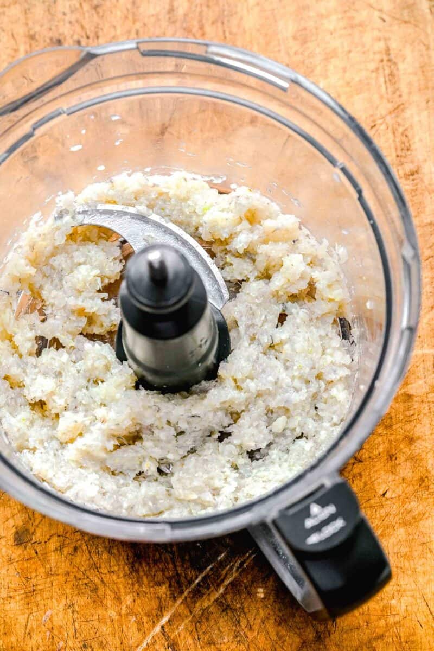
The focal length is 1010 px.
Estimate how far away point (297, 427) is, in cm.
60.4
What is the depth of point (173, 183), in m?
0.644
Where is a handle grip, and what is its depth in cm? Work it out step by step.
Location: (325, 550)
Edge pixels: (291, 506), (363, 600)
Size in pixels = √((363 − 291)² + (600 − 506)²) = 118 px
Actual size ≈ 5.8 cm
Depth = focal length × actual size ÷ size in pixels = 1010 × 5.8 ÷ 118 = 49.6 cm
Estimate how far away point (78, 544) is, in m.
0.607
